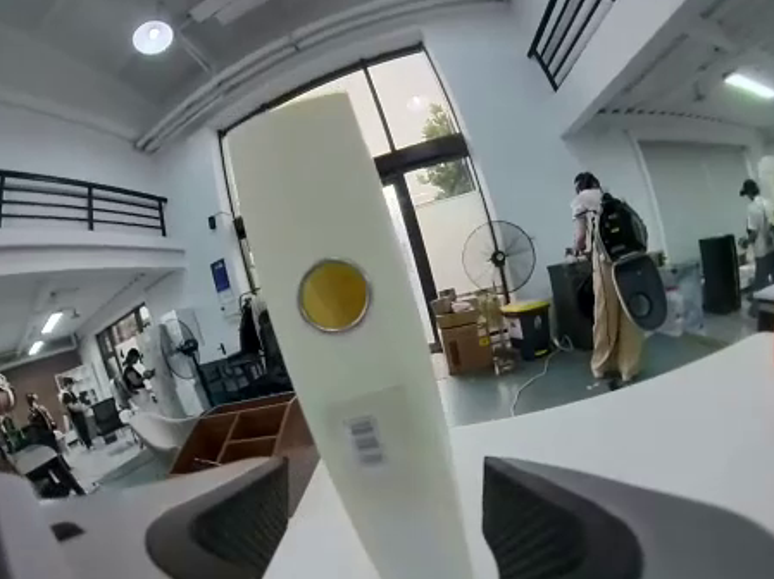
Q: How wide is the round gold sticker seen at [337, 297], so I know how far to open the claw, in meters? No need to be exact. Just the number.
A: 0.03
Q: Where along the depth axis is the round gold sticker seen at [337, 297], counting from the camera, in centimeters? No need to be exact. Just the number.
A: 10
